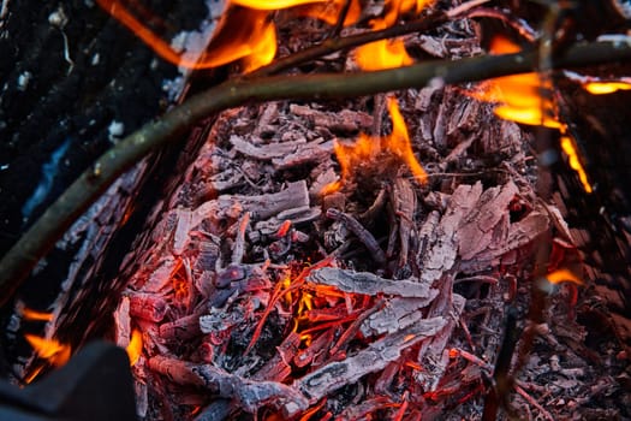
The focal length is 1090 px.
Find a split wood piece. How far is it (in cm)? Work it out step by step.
Position in the image: (230, 385)
Edge pixels: (148, 362), (308, 407)
Size in the image = sqrt((308 - 148)^2 + (407 - 362)^2) = 166 px
Physical size: about 9.0 cm
Distance = focal length * physical size / size in the image = 1090 * 9.0 / 166 = 59.1 cm
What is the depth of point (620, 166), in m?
0.529
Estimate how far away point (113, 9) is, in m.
0.482
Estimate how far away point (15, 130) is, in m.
0.493
